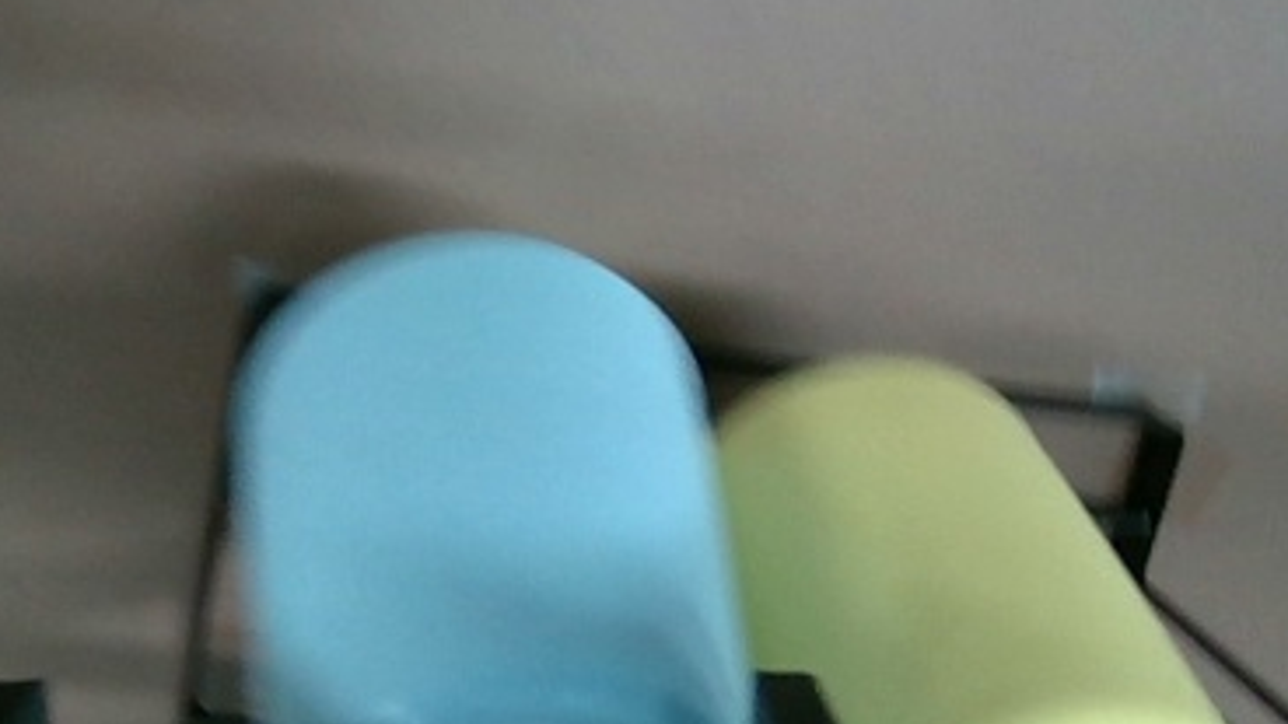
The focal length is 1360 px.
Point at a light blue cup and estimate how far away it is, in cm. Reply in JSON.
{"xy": [505, 680], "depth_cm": 15.7}
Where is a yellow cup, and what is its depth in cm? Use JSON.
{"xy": [925, 571], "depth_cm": 19.5}
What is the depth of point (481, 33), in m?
0.296
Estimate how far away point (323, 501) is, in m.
0.182
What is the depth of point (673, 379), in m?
0.208
